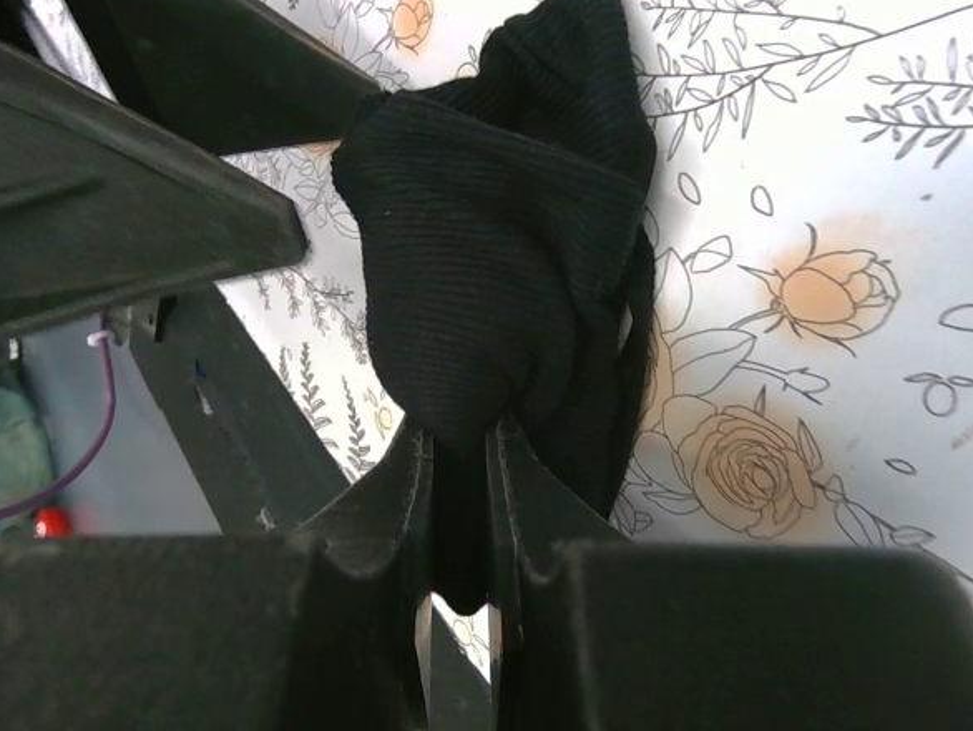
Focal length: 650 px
Work out how far the black fabric at pixel 492,186 is from the camera's viewpoint. Round it. Tell me briefly.

Looks like 13 centimetres.

